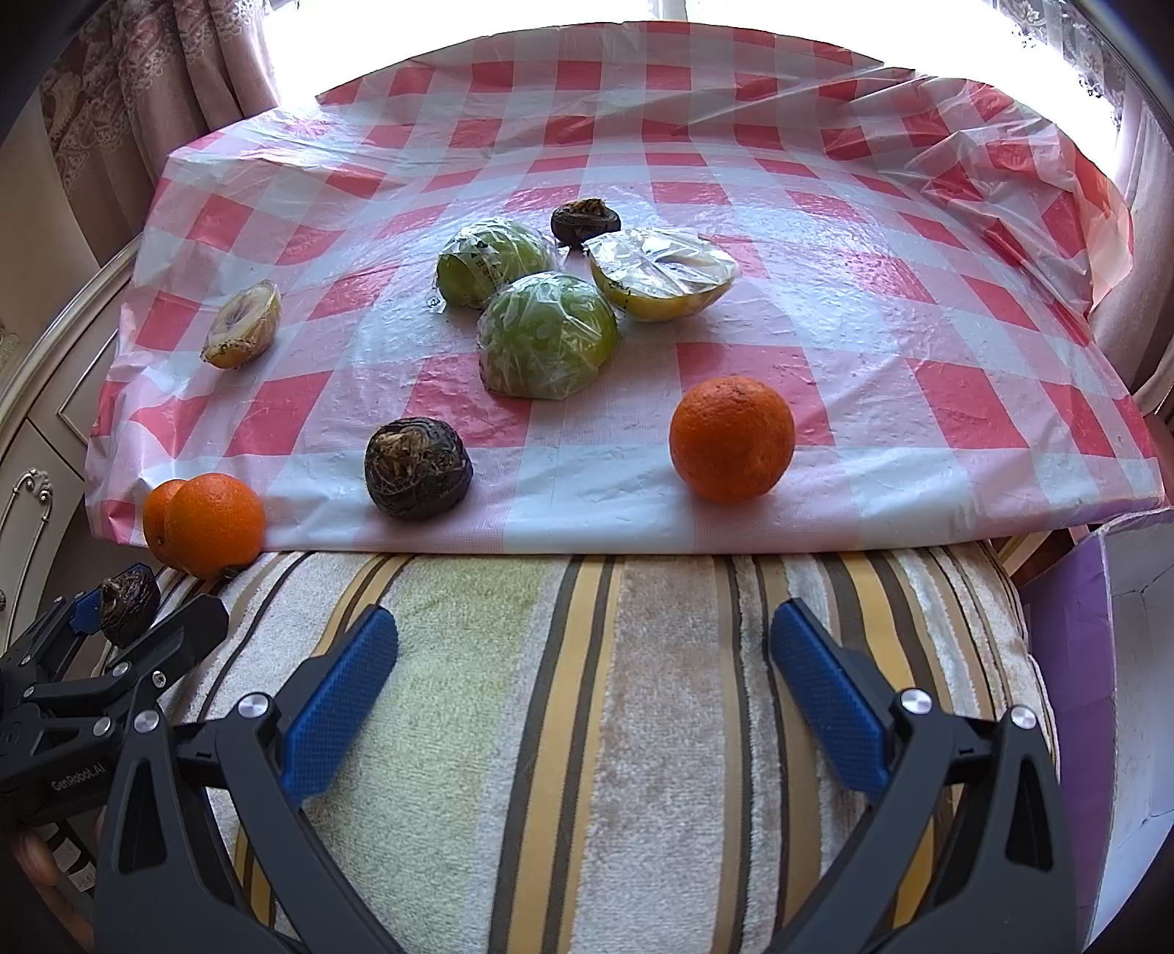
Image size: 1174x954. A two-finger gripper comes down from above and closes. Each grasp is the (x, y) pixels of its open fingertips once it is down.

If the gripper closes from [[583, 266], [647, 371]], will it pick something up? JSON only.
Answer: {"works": true}

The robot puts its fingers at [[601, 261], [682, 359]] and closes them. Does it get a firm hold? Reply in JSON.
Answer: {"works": true}

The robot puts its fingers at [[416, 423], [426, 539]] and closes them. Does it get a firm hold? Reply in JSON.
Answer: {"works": true}

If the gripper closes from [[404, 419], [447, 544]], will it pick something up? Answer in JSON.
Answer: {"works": true}

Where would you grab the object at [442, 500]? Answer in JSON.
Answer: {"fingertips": [[354, 522], [489, 428]]}

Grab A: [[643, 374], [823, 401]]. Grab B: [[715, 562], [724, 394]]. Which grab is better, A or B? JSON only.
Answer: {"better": "B", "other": "misses"}

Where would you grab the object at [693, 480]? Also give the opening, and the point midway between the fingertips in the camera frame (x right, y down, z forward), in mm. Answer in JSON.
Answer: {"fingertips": [[623, 463], [822, 462]], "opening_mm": 66, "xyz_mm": [45, -7, 138]}

